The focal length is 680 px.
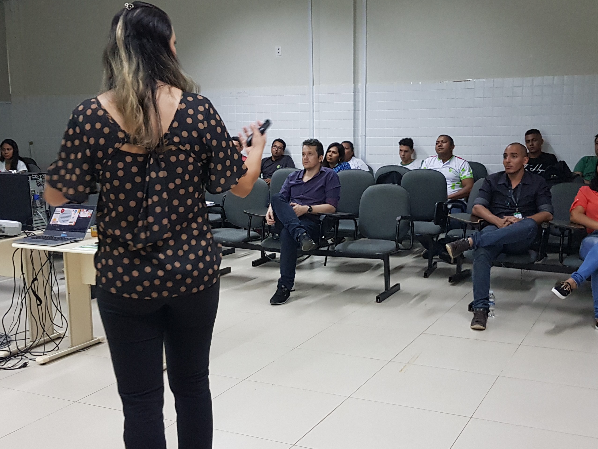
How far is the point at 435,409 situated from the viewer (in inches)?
123

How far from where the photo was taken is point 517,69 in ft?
24.7

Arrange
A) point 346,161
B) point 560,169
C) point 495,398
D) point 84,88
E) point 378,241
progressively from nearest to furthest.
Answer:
1. point 495,398
2. point 378,241
3. point 560,169
4. point 346,161
5. point 84,88

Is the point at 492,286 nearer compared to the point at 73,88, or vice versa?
the point at 492,286

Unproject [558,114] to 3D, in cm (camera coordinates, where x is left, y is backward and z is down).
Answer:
(-281, -738, -118)

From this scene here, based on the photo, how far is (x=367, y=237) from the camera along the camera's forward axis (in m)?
5.54

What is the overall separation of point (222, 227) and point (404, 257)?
1902mm

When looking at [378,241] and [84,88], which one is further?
[84,88]

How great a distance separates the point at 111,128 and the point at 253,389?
200 centimetres

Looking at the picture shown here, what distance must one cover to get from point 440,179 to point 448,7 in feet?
8.96

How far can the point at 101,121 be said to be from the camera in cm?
176

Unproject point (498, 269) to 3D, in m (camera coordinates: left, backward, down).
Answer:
(-1.81, -6.13, 0.41)

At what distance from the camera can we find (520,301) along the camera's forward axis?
5.05m

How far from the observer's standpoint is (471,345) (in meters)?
4.06

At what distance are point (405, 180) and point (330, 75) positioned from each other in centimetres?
282

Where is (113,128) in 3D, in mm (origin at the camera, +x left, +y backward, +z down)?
(469, -1760, -241)

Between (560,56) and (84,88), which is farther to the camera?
(84,88)

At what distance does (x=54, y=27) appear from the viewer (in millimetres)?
10588

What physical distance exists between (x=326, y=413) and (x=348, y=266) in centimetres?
334

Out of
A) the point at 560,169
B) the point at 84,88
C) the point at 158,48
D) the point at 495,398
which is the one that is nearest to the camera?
the point at 158,48

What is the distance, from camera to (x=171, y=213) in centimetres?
181

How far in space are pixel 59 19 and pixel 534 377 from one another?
9.35 metres

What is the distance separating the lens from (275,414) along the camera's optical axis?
122 inches
